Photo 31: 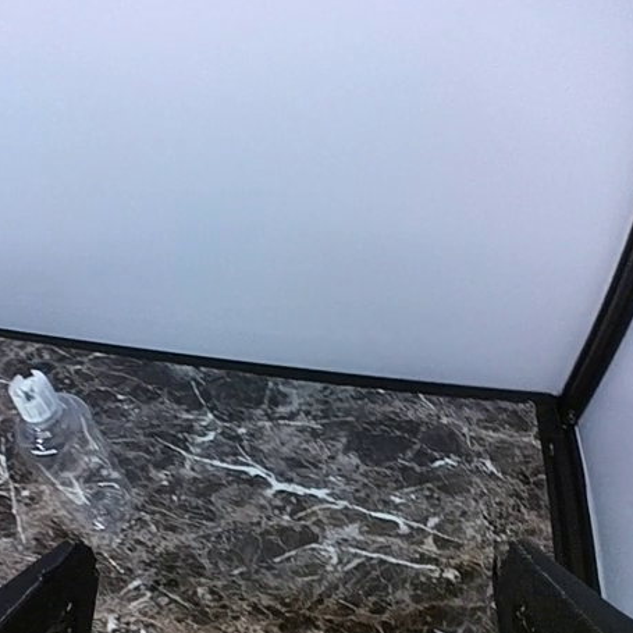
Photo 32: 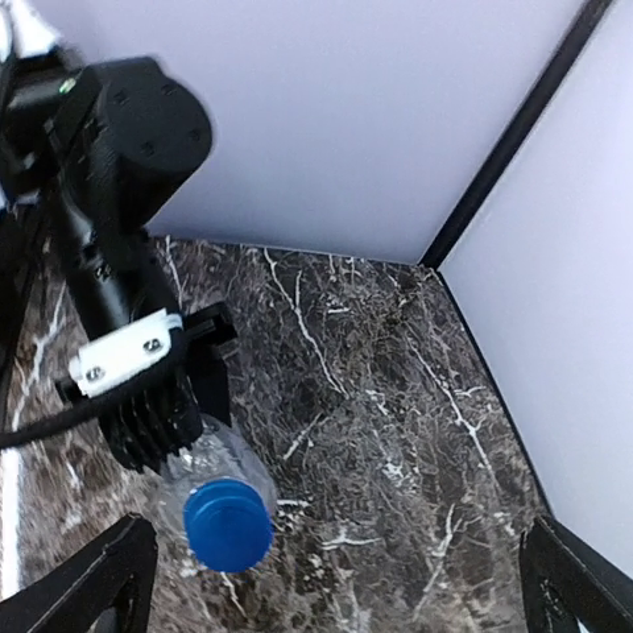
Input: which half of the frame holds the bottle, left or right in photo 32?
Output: left
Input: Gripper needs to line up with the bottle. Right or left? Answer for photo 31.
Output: left
